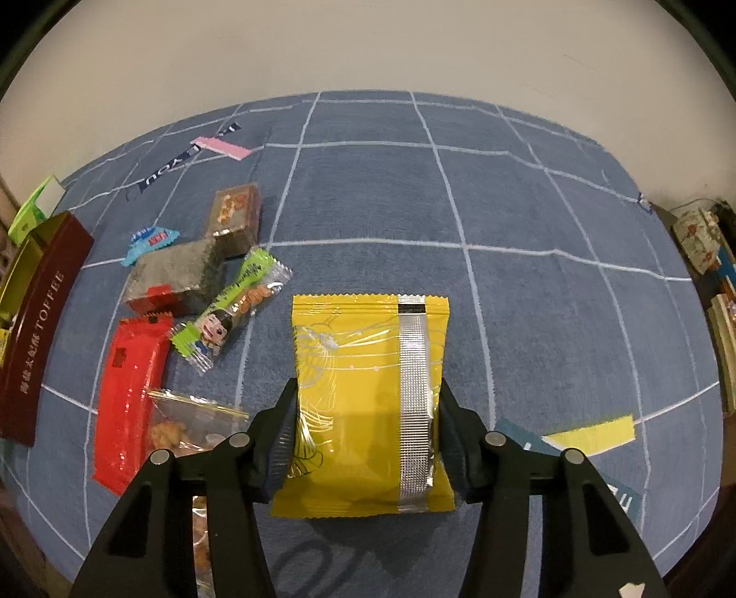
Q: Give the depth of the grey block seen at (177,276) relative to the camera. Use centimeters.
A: Estimated at 12.9 centimeters.
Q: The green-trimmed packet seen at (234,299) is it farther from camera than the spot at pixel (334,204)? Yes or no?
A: No.
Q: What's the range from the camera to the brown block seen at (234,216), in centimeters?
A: Somewhere near 15.4 centimeters.
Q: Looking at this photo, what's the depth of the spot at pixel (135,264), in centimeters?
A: 13.6 centimeters or so.
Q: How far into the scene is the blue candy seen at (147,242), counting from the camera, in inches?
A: It's roughly 5.6 inches from the lens.
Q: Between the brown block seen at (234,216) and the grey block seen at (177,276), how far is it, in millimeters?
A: Close to 52 millimeters.
